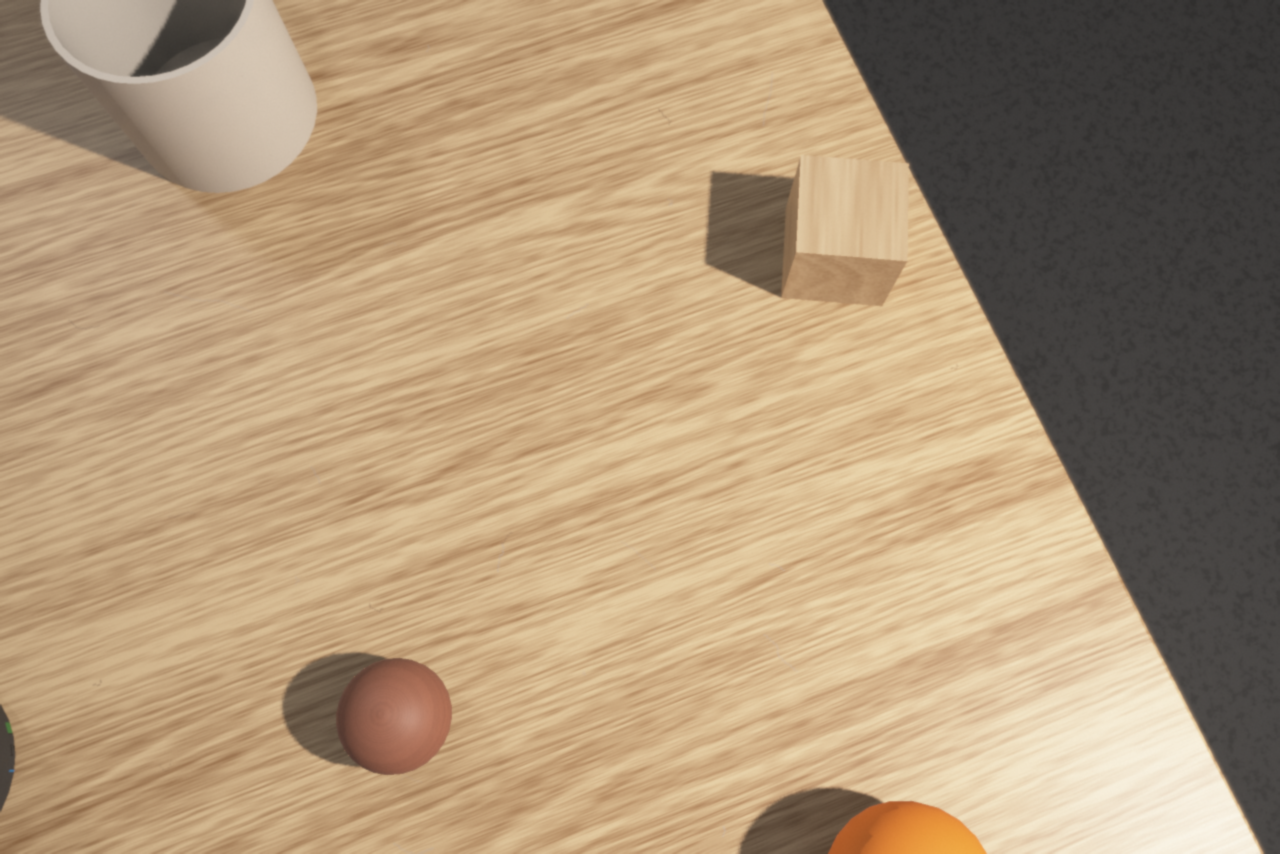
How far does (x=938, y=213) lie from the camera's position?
1303 millimetres

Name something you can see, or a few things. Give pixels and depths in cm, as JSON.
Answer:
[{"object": "ball", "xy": [394, 716], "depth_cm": 36.8}]

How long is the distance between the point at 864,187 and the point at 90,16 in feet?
1.098

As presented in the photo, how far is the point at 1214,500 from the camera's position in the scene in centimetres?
119.6

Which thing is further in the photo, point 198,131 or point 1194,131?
point 1194,131

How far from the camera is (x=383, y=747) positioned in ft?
1.205

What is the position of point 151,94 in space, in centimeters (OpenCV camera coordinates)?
(-19.1, -13.0, 40.5)

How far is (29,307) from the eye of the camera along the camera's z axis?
459mm

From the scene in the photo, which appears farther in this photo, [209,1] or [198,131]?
[209,1]

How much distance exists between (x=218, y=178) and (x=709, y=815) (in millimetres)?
346

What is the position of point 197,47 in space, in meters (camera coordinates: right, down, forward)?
(-0.212, -0.182, 0.495)

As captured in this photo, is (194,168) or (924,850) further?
(194,168)

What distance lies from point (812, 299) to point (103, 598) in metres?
0.324

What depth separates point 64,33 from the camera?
0.418 metres

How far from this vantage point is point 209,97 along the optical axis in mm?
416

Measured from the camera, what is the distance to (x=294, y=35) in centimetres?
50.2

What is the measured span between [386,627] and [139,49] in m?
0.290

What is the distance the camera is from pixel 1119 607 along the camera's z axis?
42.2cm
